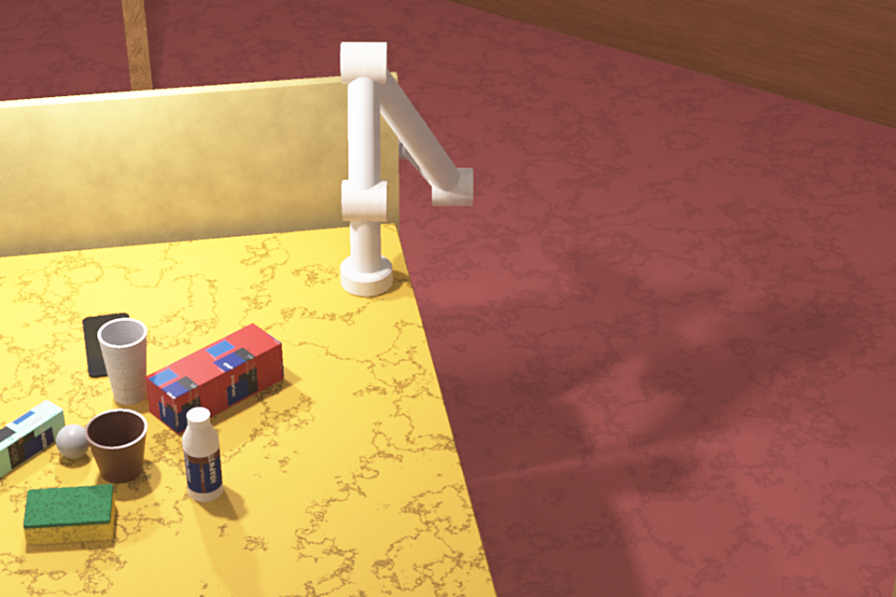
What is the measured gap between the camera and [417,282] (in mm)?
3951

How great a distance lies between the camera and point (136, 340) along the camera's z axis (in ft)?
8.410

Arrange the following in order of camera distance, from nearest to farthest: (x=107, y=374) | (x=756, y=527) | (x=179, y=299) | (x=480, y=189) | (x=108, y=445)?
(x=108, y=445) → (x=107, y=374) → (x=179, y=299) → (x=756, y=527) → (x=480, y=189)

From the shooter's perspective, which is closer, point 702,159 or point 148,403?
point 148,403

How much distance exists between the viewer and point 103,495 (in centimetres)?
235.2

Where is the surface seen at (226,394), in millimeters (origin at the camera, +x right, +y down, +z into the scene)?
(-325, 140, 2546)

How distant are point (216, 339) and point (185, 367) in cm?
17.8

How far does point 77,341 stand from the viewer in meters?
2.695

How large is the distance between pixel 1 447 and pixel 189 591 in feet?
1.220

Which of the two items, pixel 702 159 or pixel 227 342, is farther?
pixel 702 159

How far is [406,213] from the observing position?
418.9cm

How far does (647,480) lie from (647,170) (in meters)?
1.179

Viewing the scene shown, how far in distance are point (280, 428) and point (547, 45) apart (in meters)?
2.605

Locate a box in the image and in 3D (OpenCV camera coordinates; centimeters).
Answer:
(216, 376), at (-33.6, 11.3, 251.5)

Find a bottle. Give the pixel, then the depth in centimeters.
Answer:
(202,457), 235.1 centimeters

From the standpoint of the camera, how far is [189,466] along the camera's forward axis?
7.766 ft

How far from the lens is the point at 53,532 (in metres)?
2.314

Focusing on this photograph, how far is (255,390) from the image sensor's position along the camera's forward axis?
258.7cm

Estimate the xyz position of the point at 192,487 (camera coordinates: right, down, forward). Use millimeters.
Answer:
(-351, 260, 2388)
